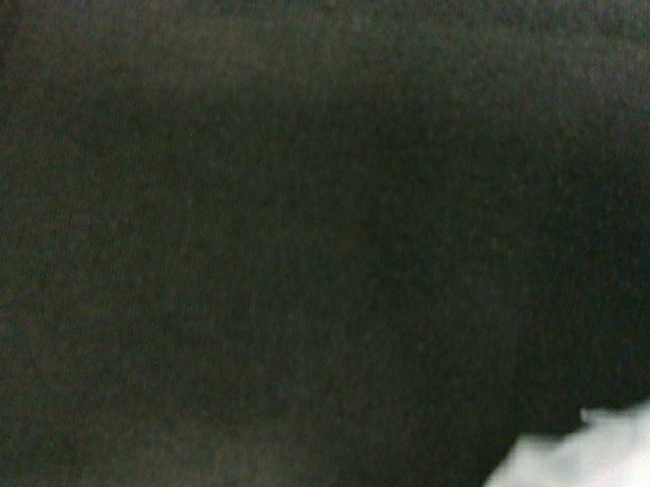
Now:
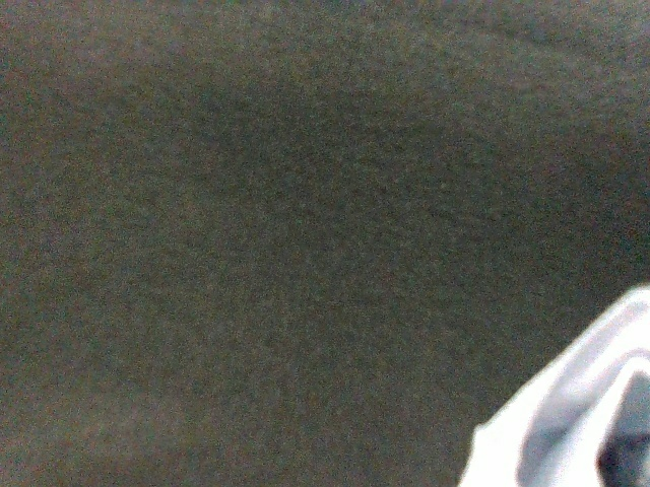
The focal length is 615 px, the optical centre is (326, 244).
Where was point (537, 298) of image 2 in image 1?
out of view
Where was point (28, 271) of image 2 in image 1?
[100, 315]
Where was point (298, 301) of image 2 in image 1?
[394, 334]
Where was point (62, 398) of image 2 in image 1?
[143, 451]
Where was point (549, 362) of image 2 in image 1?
out of view
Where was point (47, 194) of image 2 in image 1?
[117, 231]
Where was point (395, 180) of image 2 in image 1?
[496, 196]
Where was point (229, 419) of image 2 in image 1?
[325, 466]
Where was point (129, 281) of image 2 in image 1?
[210, 321]
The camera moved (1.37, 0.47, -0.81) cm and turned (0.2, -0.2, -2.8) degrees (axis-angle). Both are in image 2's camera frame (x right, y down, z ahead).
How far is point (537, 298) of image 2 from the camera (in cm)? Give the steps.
In image 1: out of view, so can't triangulate
Depth by eye ≈ 9.5 cm
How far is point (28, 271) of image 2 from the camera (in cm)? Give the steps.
In image 1: (100, 315)
Lens distortion: small
With the camera's turn undone = (100, 315) rotated by (-0.2, 0.2, 2.8) degrees = (99, 306)
Disparity in x = 99 - 28 = 71 px
Pixels from centre = 99 - 326 = -227 px
Depth = (focal length × move right - pixels from centre × move ahead) / disparity = (615 × 1.37 - (-227) × (-0.81)) / 71 = (842.55 - 183.87) / 71 = 658.68 / 71 = 9.3 cm
